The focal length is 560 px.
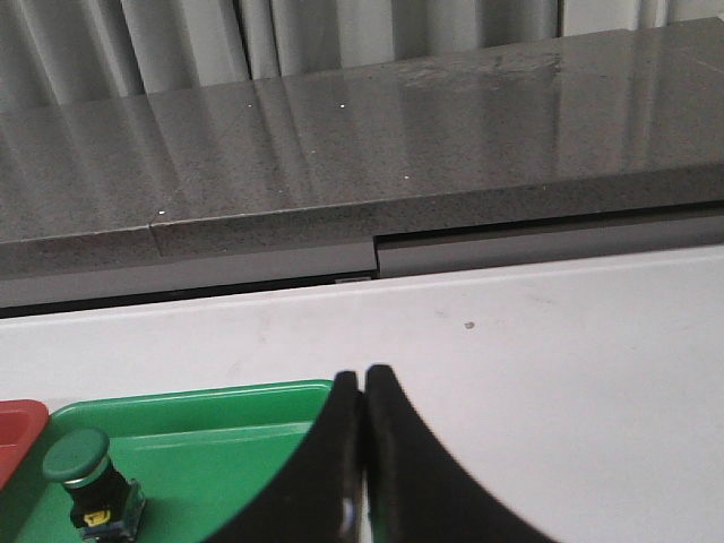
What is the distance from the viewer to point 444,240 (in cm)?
59.1

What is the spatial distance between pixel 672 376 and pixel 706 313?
91mm

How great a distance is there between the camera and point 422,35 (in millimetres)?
1095

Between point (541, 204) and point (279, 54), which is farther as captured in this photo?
point (279, 54)

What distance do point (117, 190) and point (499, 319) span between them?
46.9 cm

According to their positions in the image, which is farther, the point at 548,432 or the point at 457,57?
the point at 457,57

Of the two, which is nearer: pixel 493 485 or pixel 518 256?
pixel 493 485

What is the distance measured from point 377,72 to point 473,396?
0.72 meters

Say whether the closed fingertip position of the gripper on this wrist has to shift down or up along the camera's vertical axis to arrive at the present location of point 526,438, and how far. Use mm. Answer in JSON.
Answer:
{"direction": "down", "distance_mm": 95}

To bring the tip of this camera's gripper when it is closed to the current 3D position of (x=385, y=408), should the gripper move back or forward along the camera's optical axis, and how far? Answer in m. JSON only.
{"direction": "back", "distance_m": 0.023}

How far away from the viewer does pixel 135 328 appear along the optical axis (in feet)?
1.92

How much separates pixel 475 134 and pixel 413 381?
33.8cm

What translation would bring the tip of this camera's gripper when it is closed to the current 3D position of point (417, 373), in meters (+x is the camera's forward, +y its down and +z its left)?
(0.350, 0.065, -0.047)

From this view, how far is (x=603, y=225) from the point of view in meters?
0.57

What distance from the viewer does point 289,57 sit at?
1.08 meters

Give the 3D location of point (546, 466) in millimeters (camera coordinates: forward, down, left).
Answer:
(375, 139, -126)

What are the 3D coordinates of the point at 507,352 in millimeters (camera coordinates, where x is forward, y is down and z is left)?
(475, 80, -127)

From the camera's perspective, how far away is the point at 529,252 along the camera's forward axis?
58.3 cm

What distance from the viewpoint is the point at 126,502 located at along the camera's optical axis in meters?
0.36

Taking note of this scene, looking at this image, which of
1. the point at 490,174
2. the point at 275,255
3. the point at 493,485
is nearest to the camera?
the point at 493,485

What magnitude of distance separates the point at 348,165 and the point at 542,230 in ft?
0.73

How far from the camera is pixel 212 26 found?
105.4 cm

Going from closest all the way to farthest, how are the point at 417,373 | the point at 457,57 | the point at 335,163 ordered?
the point at 417,373 → the point at 335,163 → the point at 457,57

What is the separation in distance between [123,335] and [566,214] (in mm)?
462

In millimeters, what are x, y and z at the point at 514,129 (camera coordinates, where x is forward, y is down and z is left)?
(663, -153, -185)

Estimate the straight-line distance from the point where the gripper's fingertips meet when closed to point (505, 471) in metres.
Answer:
0.30

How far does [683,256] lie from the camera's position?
558 millimetres
